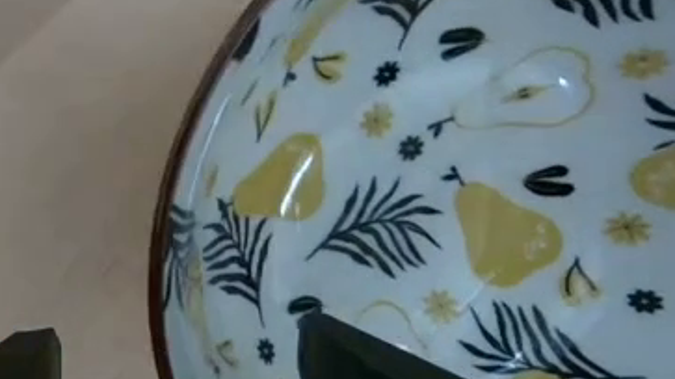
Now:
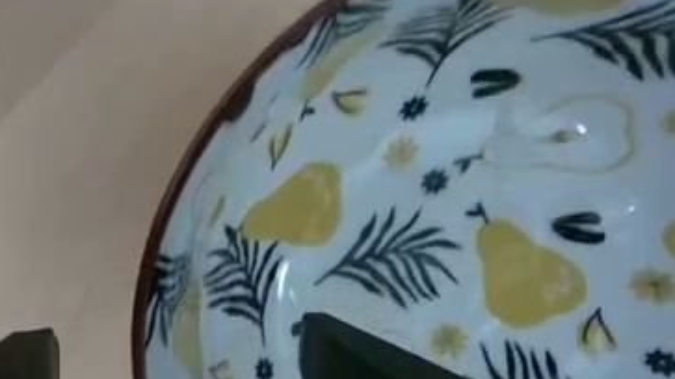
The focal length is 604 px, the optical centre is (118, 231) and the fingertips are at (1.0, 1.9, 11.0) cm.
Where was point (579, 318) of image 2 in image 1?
[559, 270]
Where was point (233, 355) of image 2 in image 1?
[235, 335]
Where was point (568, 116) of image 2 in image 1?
[531, 70]
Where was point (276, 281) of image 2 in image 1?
[268, 257]
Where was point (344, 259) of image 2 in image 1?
[332, 232]
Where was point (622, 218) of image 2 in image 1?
[588, 167]
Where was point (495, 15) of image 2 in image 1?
out of view
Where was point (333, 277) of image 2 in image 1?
[323, 251]
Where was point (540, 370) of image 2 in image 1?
[529, 325]
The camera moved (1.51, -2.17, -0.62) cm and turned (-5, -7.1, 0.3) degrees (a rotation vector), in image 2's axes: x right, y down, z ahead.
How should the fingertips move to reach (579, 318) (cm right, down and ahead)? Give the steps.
In image 1: (559, 270)
Lens distortion: small
Corrected for the turn = (559, 270) rotated by (5, 7.1, -0.3) degrees = (685, 216)
Disparity in x = 685 − 579 = 106 px
Pixels from centre = 685 − 118 = 567 px
Depth = (focal length × move right − pixels from centre × move ahead) / disparity = (604 × 1.51 − 567 × (-0.62)) / 106 = (912.04 − (-351.54)) / 106 = 1263.58 / 106 = 11.9 cm
Right of the camera = (x − centre x) × depth / focal length = (579 − 118) × 11.9 / 604 = 9.1 cm
Down from the camera = (y − centre y) × depth / focal length = (318 − 231) × 11.9 / 604 = 1.7 cm
From the fingertips = (right, down, depth) − fingertips = (9.1, 1.7, 11.9) − (1.0, 1.9, 11.0) = (8.1, -0.2, 0.9) cm
Between the fingers? no
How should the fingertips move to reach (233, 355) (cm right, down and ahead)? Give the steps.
In image 1: (235, 335)
Lens distortion: small
Corrected for the turn = (235, 335) rotated by (5, 7.1, -0.3) degrees = (314, 283)
Disparity in x = 314 − 233 = 81 px
Pixels from centre = 314 − 118 = 196 px
Depth = (focal length × move right − pixels from centre × move ahead) / disparity = (604 × 1.51 − 196 × (-0.62)) / 81 = (912.04 − (-121.52)) / 81 = 1033.56 / 81 = 12.8 cm
Right of the camera = (x − centre x) × depth / focal length = (233 − 118) × 12.8 / 604 = 2.4 cm
Down from the camera = (y − centre y) × depth / focal length = (355 − 231) × 12.8 / 604 = 2.6 cm
From the fingertips = (right, down, depth) − fingertips = (2.4, 2.6, 12.8) − (1.0, 1.9, 11.0) = (1.4, 0.7, 1.8) cm
Between the fingers? maybe
